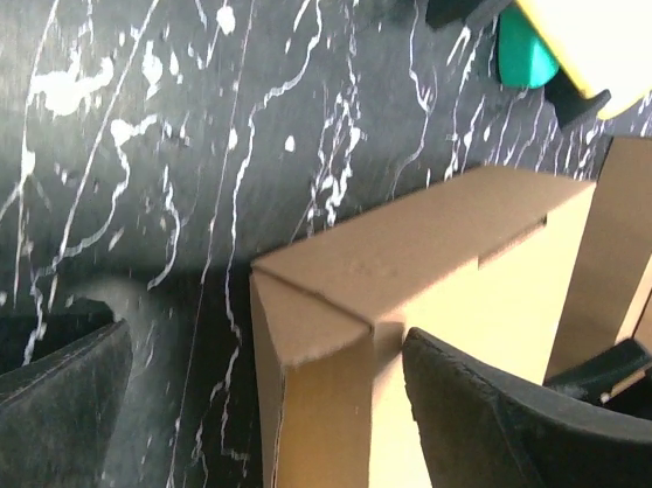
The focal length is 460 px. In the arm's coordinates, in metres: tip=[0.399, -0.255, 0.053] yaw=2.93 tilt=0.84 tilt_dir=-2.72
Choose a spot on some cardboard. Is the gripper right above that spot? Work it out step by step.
Cardboard: pixel (611, 278)
Going straight down, the gripper lands at: (258, 333)
Offset right in the picture ≈ 0.411 m
Offset up in the picture ≈ -0.094 m (measured in the arm's xy plane; from this camera angle, the point appears above the landing spot)
Picture right, in the arm's axes = (cos(yaw), sin(yaw)) = (cos(2.93), sin(2.93)) = (-0.978, 0.210)
Picture up, in the arm's axes = (-sin(yaw), cos(yaw)) = (-0.210, -0.978)
Move = offset right * picture right + offset up * picture up = 0.411 * (-0.978, 0.210) + (-0.094) * (-0.210, -0.978) = (-0.382, 0.178) m
Target = tip + move = (0.399, -0.255) + (-0.382, 0.178) = (0.017, -0.077) m
Distance to move = sqrt((-0.382)^2 + 0.178^2) = 0.421 m
Lined up (within 0.02 m)? 0.421 >= 0.02, so no
